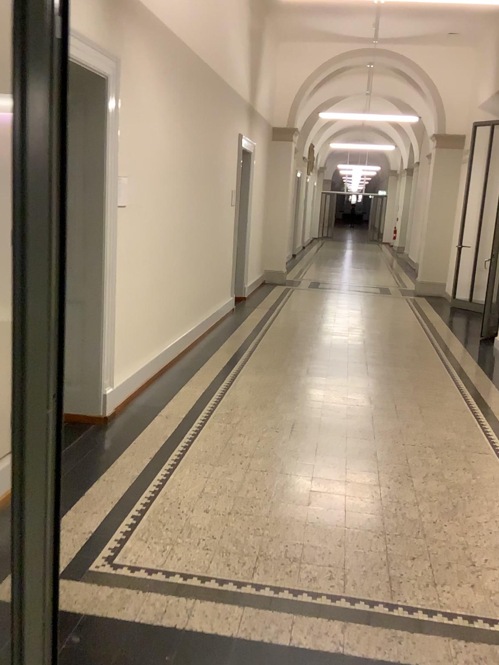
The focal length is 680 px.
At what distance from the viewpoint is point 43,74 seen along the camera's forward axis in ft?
4.97

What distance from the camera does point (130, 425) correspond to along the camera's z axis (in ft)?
15.6

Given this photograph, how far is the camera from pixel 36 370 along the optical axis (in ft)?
5.40

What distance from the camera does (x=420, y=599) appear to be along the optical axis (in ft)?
9.60

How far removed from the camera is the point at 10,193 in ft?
4.90

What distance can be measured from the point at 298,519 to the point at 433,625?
98 centimetres

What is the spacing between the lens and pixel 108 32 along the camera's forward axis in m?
4.34

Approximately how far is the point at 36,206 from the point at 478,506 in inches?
124

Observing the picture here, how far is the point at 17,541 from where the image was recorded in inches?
64.5

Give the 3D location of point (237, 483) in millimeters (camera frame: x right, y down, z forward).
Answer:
(-72, 871, 3970)

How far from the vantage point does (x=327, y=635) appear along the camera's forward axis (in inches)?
104

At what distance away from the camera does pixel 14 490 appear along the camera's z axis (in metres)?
1.61

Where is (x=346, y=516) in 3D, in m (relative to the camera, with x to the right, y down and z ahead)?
(0.51, 0.97, 3.66)

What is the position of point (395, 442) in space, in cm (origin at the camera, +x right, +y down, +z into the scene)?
(101, 76, 477)

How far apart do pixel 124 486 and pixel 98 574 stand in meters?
0.88

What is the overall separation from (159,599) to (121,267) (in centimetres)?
256

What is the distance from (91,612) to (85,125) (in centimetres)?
316
